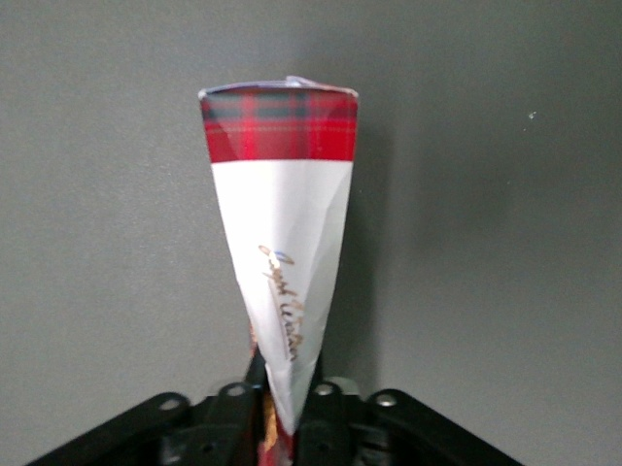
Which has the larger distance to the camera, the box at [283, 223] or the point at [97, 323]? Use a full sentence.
In this photo, of the box at [283, 223] and the point at [97, 323], the more distant one is the point at [97, 323].
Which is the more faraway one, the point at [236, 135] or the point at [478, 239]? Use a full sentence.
Of the point at [236, 135] and the point at [478, 239], the more remote from the camera is the point at [478, 239].
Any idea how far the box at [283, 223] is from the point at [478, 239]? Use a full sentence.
Taking depth into account, the box at [283, 223] and the point at [478, 239] are 14.6 centimeters apart.
